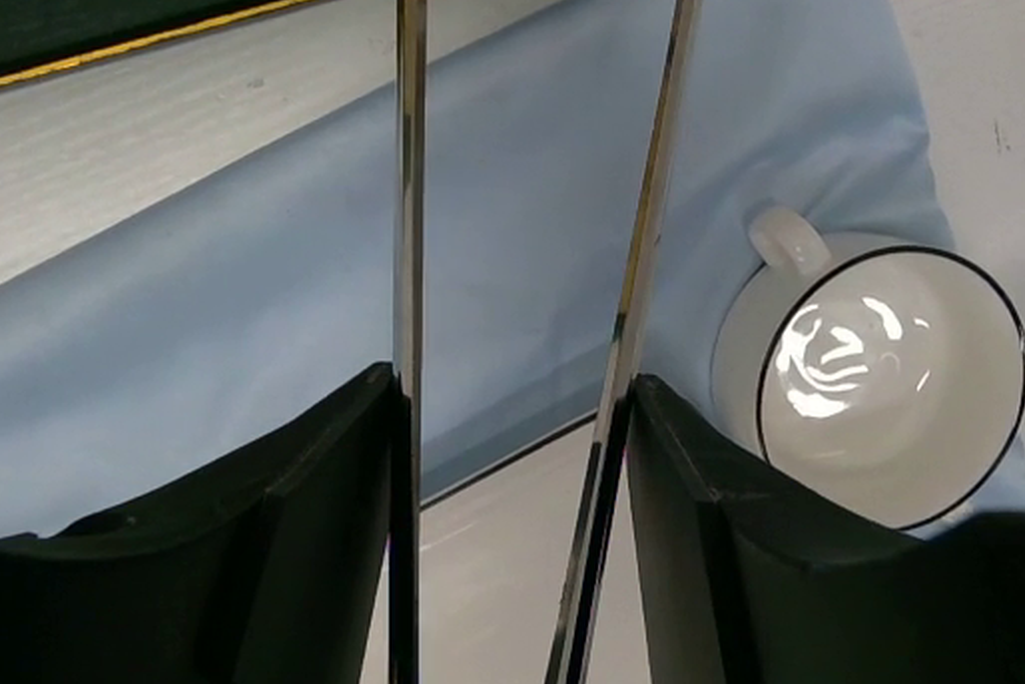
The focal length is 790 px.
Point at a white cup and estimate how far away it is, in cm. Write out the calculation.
Position in the image: (872, 359)
Edge pixels: (720, 330), (1020, 419)
Size in the image = √((1020 − 720)² + (419 − 330)²) = 313 px
Physical size ≈ 11.4 cm
Distance from the camera = focal length × physical size ÷ size in the image = 790 × 11.4 ÷ 313 = 28.8 cm
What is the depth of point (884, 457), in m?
0.315
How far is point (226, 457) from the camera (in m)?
0.098
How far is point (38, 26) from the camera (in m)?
0.249
